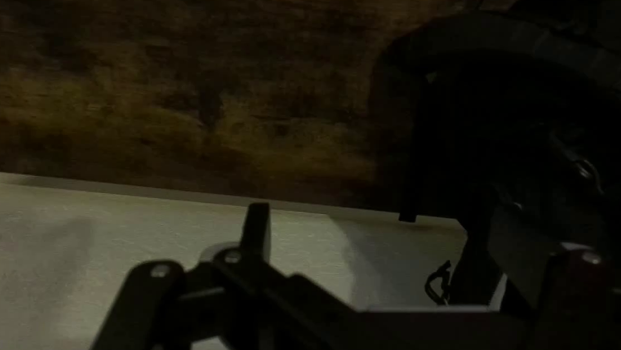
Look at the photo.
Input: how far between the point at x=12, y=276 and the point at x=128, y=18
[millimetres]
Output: Approx. 274 mm
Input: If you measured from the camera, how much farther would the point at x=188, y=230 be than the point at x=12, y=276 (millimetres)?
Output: Approx. 90 mm
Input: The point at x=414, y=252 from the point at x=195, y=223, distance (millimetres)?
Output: Approx. 253 mm
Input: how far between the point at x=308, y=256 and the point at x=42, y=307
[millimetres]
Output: Approx. 242 mm
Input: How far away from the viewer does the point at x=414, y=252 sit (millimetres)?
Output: Approx. 460 mm
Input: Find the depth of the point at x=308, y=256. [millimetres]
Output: Approx. 432 mm
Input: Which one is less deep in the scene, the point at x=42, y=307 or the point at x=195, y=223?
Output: The point at x=42, y=307
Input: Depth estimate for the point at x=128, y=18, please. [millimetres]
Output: Approx. 425 mm
